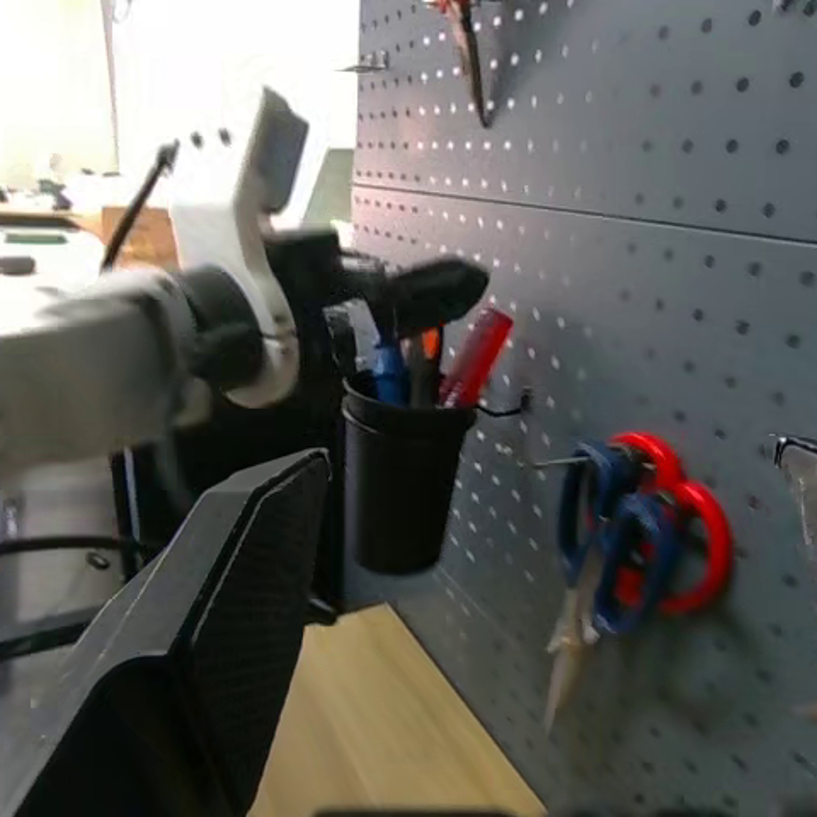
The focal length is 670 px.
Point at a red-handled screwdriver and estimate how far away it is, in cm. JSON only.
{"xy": [475, 356], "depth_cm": 38.6}
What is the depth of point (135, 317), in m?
0.254
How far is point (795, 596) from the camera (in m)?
0.272
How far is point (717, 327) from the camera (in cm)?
28.8
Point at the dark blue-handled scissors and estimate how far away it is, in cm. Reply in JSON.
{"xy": [615, 599], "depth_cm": 36.0}
